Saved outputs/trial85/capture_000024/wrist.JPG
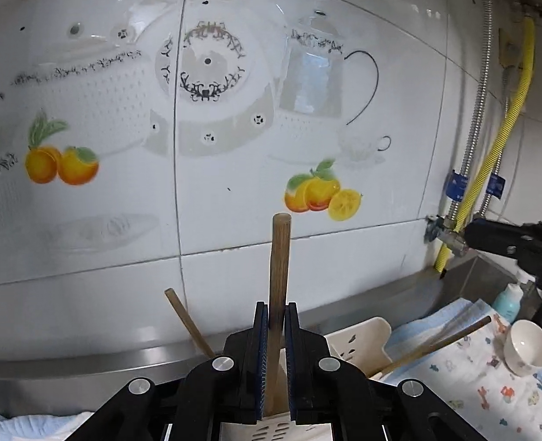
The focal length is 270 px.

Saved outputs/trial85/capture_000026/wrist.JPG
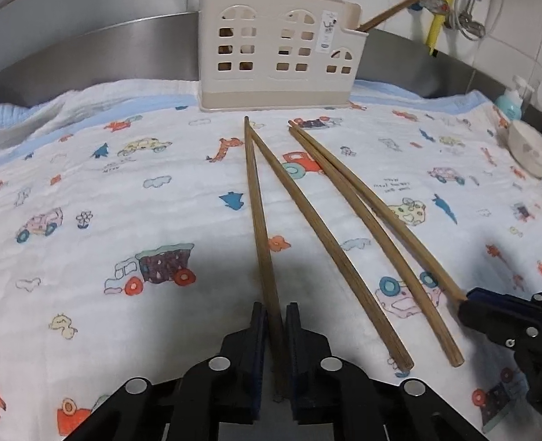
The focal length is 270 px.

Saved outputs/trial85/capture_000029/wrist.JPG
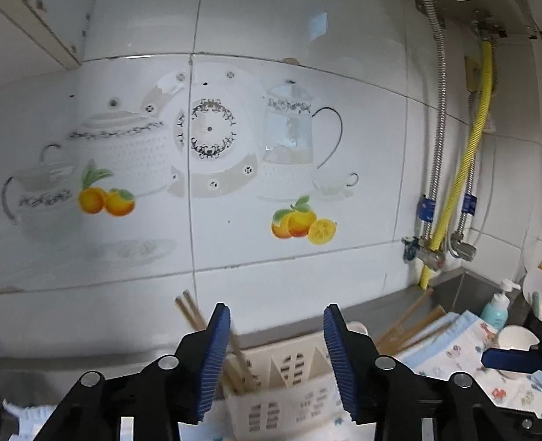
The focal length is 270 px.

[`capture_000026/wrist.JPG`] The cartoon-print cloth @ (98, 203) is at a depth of seventeen centimetres.
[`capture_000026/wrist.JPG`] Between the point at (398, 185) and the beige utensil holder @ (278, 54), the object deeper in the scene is the beige utensil holder @ (278, 54).
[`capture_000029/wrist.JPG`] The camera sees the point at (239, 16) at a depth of twenty-five centimetres.
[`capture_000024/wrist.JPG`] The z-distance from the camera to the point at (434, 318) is forty-seven centimetres.
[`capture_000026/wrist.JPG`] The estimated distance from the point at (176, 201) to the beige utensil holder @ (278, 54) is nineteen centimetres.
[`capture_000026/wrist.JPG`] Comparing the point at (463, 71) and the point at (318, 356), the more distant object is the point at (463, 71).
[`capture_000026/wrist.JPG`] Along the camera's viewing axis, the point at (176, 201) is seventeen centimetres out.
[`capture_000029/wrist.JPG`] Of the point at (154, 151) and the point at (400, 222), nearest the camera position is the point at (154, 151).
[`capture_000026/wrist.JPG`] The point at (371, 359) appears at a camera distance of eleven centimetres.
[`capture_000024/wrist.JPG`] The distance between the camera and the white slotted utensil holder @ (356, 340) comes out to twenty-eight centimetres.
